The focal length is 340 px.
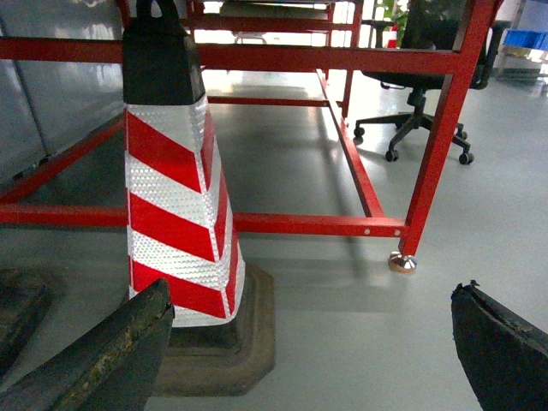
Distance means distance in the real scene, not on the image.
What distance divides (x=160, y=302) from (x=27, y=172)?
4.697ft

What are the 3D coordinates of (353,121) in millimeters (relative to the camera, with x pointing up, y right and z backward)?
(535, 424, -2005)

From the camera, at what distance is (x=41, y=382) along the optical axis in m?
0.061

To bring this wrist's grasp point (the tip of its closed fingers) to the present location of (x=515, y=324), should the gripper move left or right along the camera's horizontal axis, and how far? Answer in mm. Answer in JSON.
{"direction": "right", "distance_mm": 48}

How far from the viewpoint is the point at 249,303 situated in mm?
787

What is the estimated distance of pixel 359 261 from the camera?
3.177 ft

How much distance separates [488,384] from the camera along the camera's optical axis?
8.3cm

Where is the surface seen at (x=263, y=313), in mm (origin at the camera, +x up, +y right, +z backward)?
(-229, -39, -771)

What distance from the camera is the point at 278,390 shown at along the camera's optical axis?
0.648 m

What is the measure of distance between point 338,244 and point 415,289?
253 millimetres

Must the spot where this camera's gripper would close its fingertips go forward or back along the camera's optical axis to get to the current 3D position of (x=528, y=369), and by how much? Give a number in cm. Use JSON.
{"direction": "back", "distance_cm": 2.9}

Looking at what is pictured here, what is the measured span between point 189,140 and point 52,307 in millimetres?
589

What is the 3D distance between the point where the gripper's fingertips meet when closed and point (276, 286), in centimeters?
79.4

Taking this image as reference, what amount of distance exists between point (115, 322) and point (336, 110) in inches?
72.44

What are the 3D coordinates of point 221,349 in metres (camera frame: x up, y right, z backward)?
(-0.274, -0.118, -0.680)

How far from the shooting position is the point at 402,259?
934 millimetres

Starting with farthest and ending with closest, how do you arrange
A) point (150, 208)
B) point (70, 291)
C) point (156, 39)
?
point (70, 291) → point (150, 208) → point (156, 39)

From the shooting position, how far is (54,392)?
59 millimetres

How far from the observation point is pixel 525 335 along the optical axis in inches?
3.12

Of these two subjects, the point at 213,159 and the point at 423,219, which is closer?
the point at 213,159

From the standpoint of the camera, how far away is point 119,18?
70.80 inches

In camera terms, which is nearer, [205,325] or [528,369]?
[528,369]

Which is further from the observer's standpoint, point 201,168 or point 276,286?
point 276,286

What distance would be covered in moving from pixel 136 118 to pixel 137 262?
246 mm

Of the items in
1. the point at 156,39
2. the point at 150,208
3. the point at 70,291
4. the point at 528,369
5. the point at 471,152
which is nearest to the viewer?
the point at 528,369

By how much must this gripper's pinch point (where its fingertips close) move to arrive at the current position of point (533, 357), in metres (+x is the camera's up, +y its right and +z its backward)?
(-0.008, 0.045, 0.028)

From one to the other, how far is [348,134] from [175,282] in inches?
42.55
